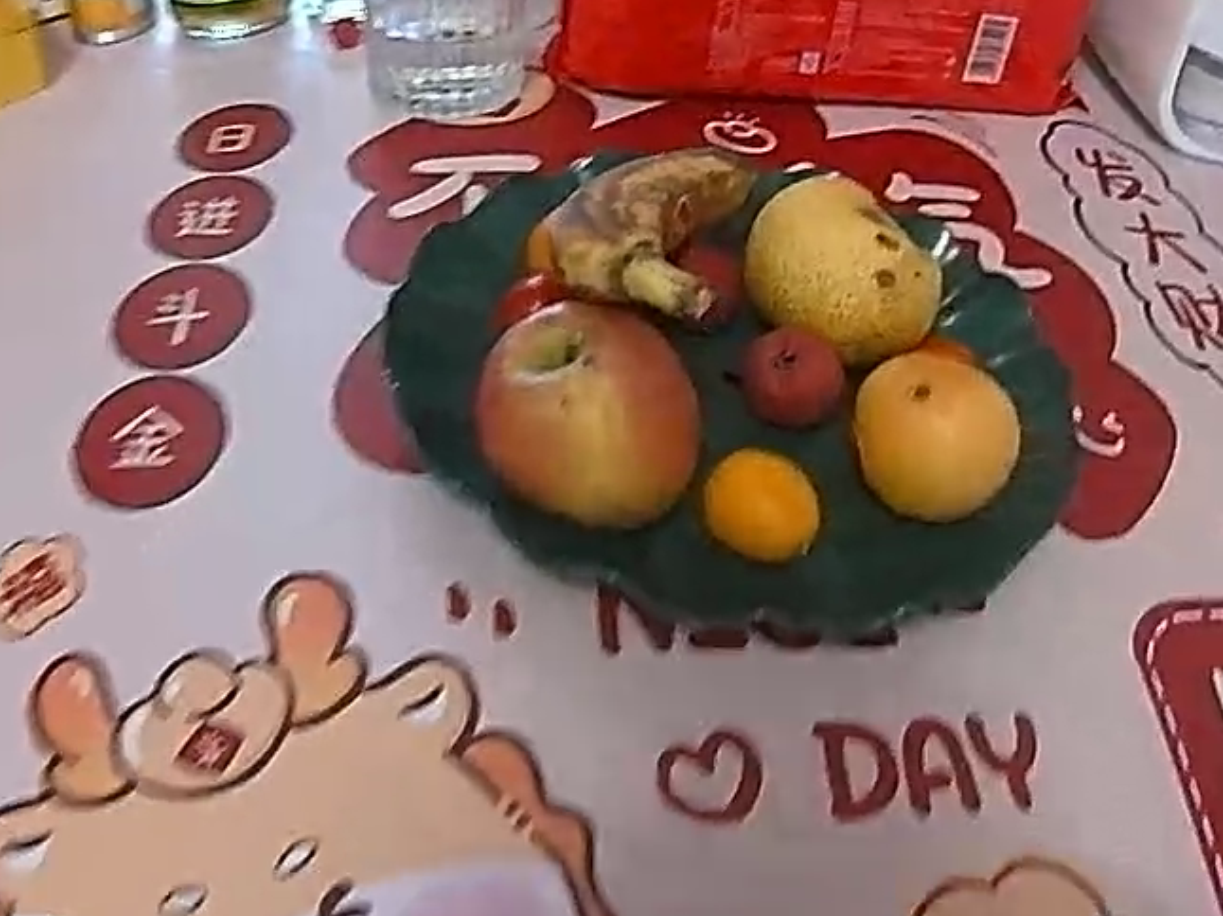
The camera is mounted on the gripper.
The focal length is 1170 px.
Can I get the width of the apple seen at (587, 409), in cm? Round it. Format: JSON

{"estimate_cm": 6}

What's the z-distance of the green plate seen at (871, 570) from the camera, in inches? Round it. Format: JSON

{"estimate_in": 14}

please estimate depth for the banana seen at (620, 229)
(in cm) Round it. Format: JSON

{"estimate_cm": 33}

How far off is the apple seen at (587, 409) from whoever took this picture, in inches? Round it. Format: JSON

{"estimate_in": 12}

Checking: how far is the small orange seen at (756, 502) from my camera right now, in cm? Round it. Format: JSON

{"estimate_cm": 34}

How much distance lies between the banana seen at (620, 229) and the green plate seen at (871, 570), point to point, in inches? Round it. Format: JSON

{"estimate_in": 5}

